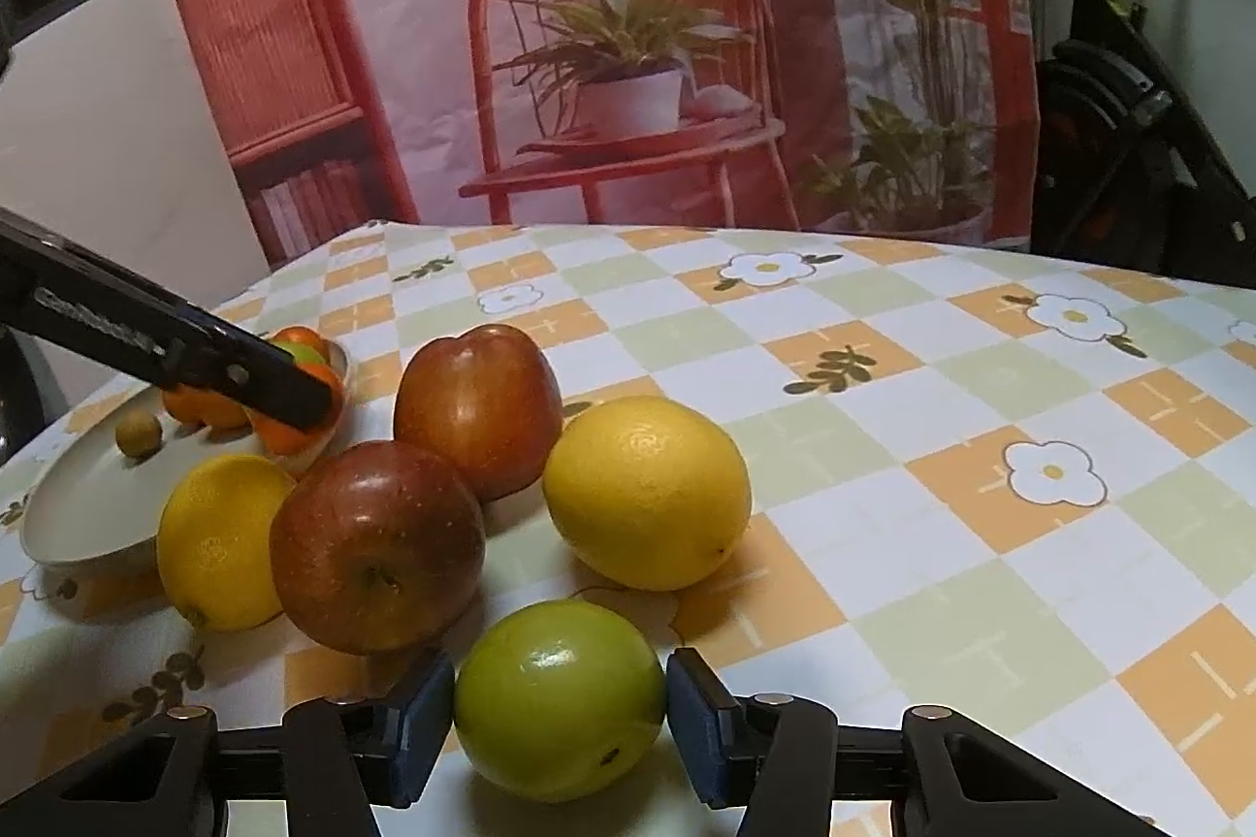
which of the green fruit and the lemon does the camera see from farther away
a. the lemon
b. the green fruit
Answer:
a.
Looking at the picture, what's the actual width of the lemon?
a. 0.060 m
b. 0.102 m
Answer:
a.
Taking depth into account, what's the distance between the green fruit seen at [561, 715] and the lemon seen at [648, 492]?
a. 0.074 m
b. 0.115 m
c. 0.048 m
d. 0.031 m
Answer:
a.
Depth reading at the worktop?
a. 0.113 m
b. 0.246 m
Answer:
b.
